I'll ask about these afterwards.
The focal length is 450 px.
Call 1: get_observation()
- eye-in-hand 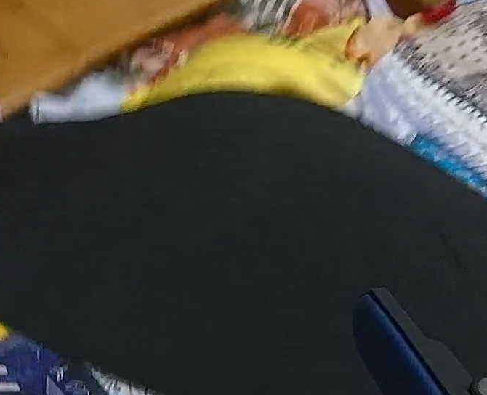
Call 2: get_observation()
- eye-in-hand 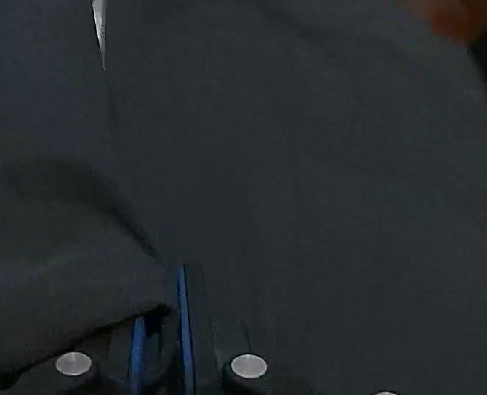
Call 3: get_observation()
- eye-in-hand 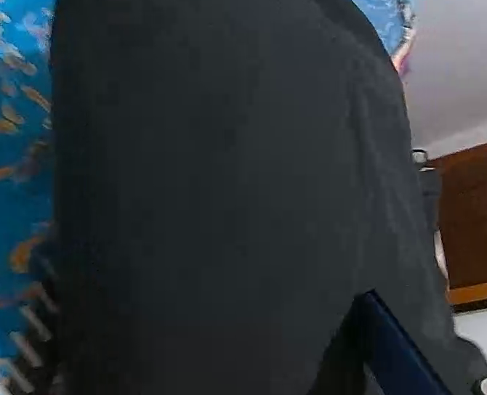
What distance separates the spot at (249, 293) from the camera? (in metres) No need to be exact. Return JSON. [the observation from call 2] {"answer_m": 0.15}
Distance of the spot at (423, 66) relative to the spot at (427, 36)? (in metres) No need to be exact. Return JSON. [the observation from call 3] {"answer_m": 0.18}
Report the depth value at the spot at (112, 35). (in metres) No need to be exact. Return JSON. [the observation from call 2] {"answer_m": 0.20}
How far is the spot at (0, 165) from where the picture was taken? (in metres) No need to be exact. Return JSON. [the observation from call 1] {"answer_m": 0.23}
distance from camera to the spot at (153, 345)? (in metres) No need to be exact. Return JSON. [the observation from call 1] {"answer_m": 0.19}
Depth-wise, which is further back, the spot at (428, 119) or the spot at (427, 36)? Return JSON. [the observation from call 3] {"answer": "spot at (428, 119)"}
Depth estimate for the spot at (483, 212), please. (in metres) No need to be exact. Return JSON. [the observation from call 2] {"answer_m": 0.20}
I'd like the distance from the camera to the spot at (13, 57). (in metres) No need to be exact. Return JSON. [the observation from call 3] {"answer_m": 0.17}
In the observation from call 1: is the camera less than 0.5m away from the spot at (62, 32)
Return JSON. {"answer": true}
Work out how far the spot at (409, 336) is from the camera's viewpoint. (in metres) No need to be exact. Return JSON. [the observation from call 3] {"answer_m": 0.09}
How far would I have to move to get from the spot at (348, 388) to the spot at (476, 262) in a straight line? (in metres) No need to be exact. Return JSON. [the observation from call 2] {"answer_m": 0.09}
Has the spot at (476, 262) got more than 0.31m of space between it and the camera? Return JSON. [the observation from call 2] {"answer": false}
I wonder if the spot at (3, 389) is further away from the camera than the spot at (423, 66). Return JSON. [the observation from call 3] {"answer": false}
